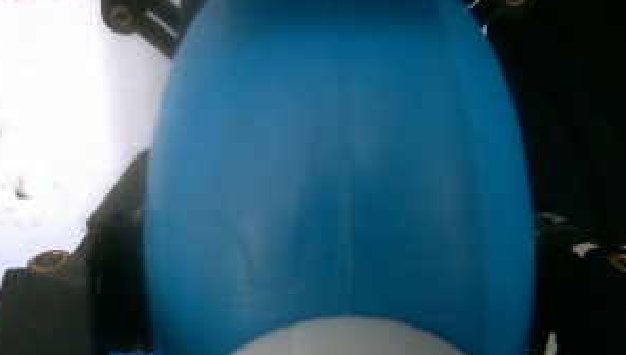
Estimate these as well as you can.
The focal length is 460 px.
**How far does the camera sit from the point at column 383, row 7 in inches? Round it. Just the number.**
3

**Tell me if the point at column 143, row 55 is farther away than the spot located at column 337, row 192.**
Yes.

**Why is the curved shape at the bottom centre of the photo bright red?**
It is not red; it is whitish.

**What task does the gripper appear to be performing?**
It appears to be holding, or positioned around, a smooth, rounded blue object.

**In this picture, how far from the camera is the point at column 494, row 286 in inches? Round it. Just the number.**
3

**nearer the camera? the point at column 66, row 36 or the point at column 11, row 202**
point at column 66, row 36

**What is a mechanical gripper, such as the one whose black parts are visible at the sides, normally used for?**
It is normally used for grasping and moving items.

